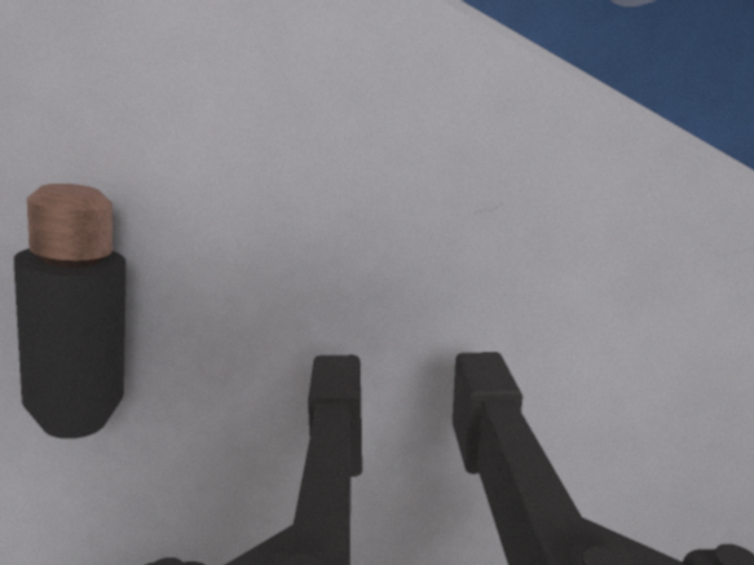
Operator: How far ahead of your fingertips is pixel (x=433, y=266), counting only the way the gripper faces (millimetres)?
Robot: 17 mm
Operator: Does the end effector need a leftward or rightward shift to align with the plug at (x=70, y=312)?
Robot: left
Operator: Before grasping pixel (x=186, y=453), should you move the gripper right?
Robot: nope
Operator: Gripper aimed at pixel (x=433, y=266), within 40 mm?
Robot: yep
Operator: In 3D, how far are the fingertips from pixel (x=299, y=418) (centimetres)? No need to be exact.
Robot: 3 cm
